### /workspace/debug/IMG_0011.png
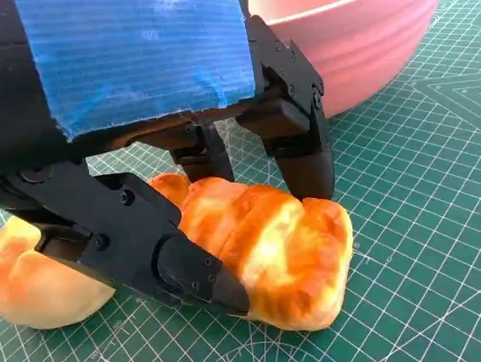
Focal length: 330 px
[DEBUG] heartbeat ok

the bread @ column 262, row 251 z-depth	4.9 inches
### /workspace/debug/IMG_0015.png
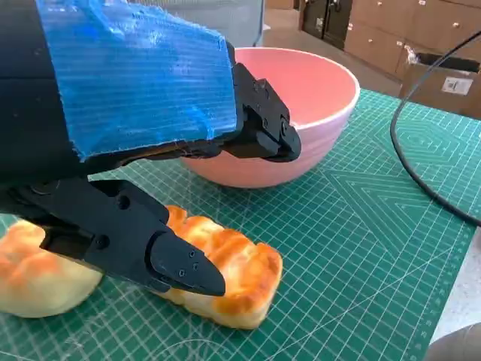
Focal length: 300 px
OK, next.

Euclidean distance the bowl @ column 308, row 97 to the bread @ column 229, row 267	8.8 inches
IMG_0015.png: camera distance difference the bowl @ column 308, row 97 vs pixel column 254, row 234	3.0 inches
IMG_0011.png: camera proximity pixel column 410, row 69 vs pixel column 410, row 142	Pixel column 410, row 142
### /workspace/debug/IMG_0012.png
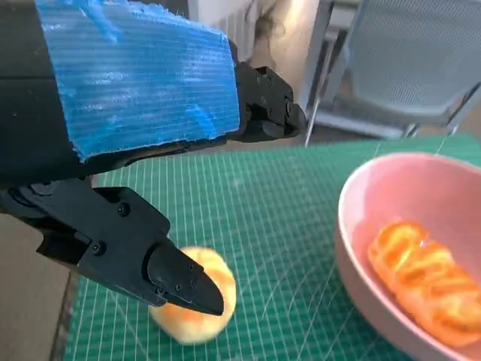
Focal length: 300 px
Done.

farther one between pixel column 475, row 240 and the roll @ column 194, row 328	Pixel column 475, row 240
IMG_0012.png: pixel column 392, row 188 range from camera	11.4 inches
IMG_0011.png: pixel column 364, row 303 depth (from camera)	5.6 inches
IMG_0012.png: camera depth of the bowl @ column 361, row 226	11.3 inches
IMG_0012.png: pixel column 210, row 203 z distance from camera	13.1 inches
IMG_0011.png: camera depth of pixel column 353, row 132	8.6 inches
